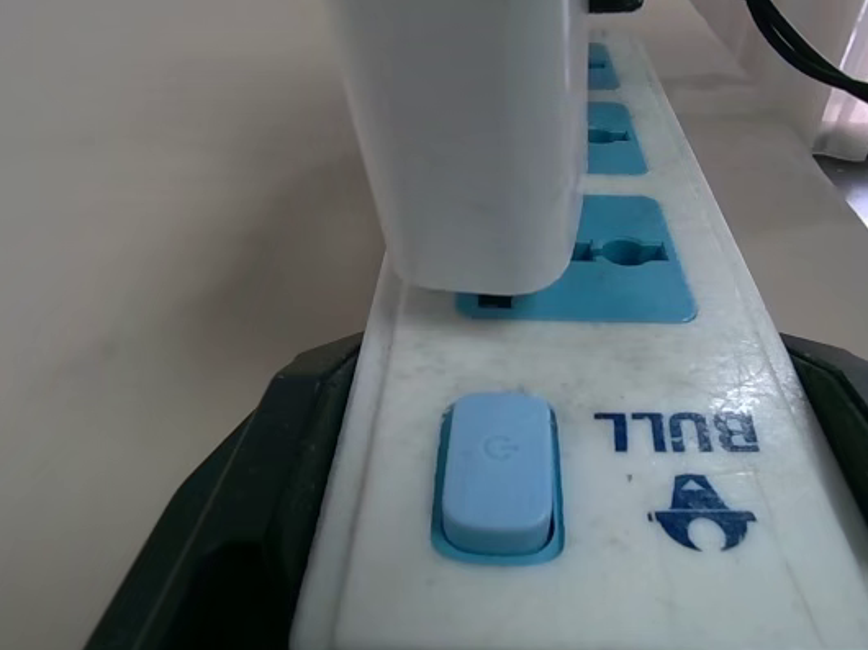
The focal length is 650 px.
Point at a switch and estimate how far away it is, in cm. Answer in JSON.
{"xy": [498, 470], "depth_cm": 6.5}
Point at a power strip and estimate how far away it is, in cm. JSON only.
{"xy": [678, 387], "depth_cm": 7.7}
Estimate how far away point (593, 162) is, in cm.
12.1
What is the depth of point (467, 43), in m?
0.062
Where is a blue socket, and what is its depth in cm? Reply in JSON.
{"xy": [629, 256], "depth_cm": 10.1}
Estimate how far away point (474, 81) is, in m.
0.064
